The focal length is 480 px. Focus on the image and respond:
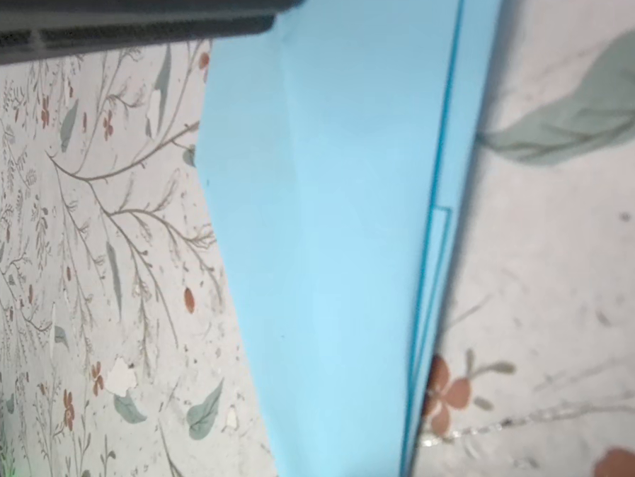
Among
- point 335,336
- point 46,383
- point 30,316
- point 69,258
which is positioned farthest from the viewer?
point 30,316

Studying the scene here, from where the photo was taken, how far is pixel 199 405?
143 mm

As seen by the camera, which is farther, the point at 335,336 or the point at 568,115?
the point at 335,336

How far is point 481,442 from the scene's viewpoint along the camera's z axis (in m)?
0.075

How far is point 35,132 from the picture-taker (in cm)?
30.8

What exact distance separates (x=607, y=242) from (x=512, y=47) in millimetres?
33

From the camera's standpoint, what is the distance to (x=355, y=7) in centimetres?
10.0

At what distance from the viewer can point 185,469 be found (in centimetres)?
14.8

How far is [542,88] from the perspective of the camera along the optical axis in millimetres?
73

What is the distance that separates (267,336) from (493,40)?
79 millimetres

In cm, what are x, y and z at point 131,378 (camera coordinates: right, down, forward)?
(-7.1, 5.1, 18.3)

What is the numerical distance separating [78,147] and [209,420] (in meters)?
0.163

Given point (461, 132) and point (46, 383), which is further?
point (46, 383)

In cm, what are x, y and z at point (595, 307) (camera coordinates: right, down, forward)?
(3.9, 0.9, 6.4)

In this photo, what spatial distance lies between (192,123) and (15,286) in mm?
252

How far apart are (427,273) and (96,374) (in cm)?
18.0

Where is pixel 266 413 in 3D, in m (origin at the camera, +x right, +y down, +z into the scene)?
(-0.013, 0.042, 0.118)

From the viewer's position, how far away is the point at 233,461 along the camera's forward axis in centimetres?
12.8

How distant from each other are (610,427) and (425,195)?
0.146 ft

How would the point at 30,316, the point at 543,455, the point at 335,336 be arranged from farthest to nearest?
1. the point at 30,316
2. the point at 335,336
3. the point at 543,455

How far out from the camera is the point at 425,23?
3.45 inches

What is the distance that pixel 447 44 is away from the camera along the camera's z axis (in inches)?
3.32

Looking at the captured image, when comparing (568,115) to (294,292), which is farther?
(294,292)
